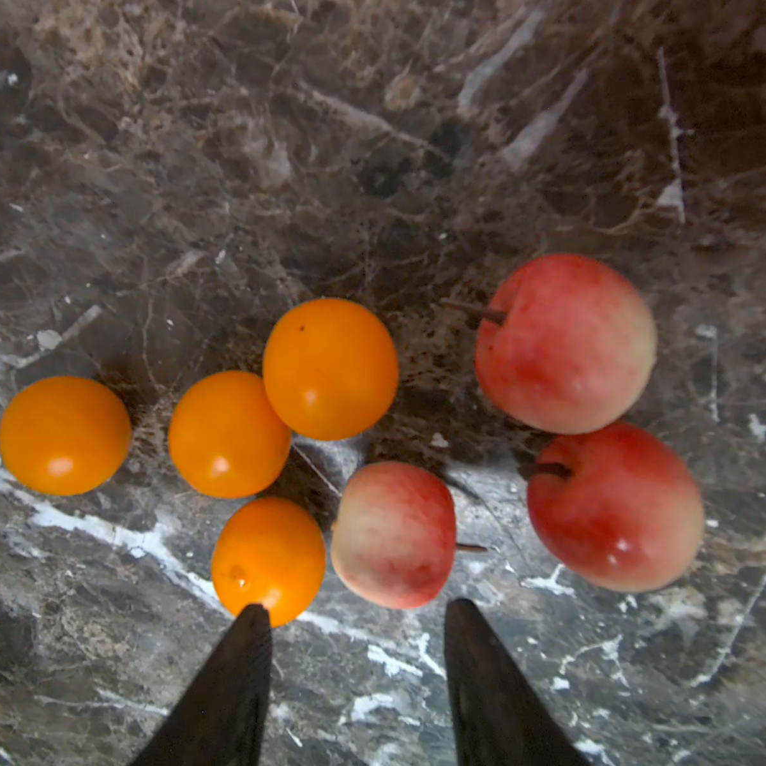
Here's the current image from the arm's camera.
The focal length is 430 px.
How far forward is the orange seen at (x=268, y=562), measured from the fingertips along where the gripper points in inches?
Answer:
0.8 in forward.
lateral delta fingertips to the orange seen at (x=268, y=562)
(in inches)
Answer:
Should be 1.0 in to the left.
How much do the fingers need to go left or right to get in line with the small glossy fruit seen at (x=230, y=440) in inches?
Answer:
Just about 1.3 in to the left.
How far ahead of your fingertips is the glossy pink-red fruit seen at (x=617, y=519), counting only the way the gripper faces in inches?
Answer:
Around 0.2 in to go.
the move, not forward, that aims the claw at the glossy pink-red fruit seen at (x=617, y=519) in inches?
Answer:
Correction is 2.1 in to the right and 0.9 in up.
What advance is still needed to bring the fingertips level with the small glossy fruit seen at (x=230, y=440) in inches?
Answer:
1.1 in more.
